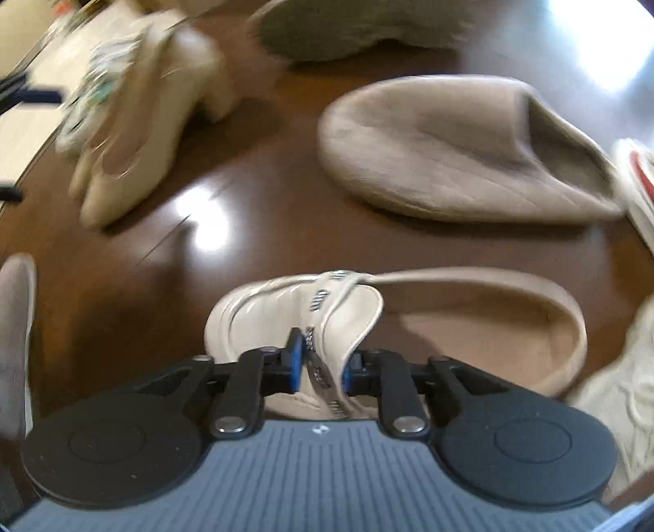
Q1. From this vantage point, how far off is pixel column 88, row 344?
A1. 0.229 meters

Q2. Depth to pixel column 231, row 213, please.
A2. 0.237 meters

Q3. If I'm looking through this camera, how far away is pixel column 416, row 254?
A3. 0.202 meters

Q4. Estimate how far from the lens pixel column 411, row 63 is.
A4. 0.259 meters

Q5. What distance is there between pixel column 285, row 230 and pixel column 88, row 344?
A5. 0.232 meters

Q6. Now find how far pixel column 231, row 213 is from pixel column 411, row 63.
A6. 0.240 meters

